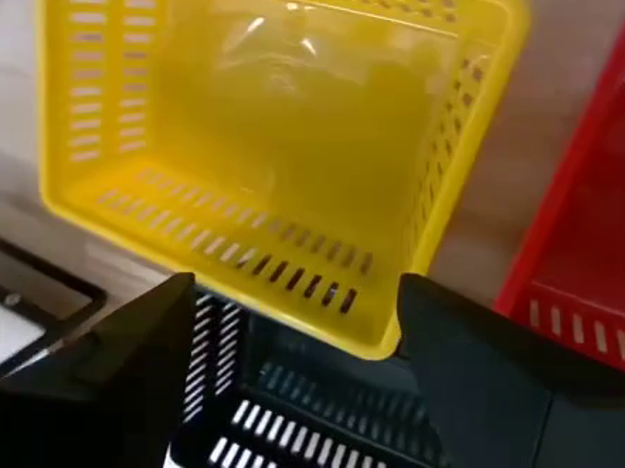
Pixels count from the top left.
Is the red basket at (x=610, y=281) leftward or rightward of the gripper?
right
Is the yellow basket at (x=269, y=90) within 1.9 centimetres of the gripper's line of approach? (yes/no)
No.
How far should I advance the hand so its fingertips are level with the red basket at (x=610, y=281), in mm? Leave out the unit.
45
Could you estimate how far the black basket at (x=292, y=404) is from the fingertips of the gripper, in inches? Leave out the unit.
5.5
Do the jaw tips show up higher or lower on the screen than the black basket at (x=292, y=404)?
Higher.
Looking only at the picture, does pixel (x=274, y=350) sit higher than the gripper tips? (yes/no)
No.
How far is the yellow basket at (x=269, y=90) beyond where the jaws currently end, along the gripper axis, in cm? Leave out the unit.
10.2
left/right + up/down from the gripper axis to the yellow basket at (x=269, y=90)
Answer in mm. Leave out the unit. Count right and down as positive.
-7, -39
